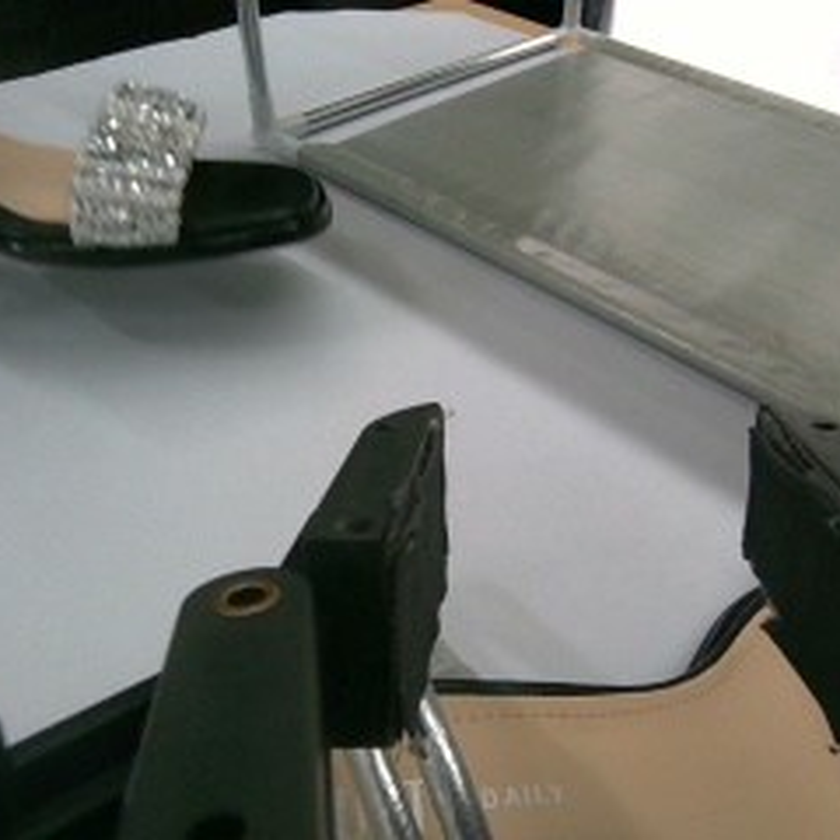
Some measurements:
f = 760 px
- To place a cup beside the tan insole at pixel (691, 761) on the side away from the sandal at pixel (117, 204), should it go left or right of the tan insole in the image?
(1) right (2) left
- (1)
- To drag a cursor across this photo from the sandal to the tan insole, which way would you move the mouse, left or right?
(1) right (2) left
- (1)
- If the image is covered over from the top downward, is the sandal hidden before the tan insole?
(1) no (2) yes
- (2)
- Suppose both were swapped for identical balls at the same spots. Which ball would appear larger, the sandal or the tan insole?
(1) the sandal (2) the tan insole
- (2)
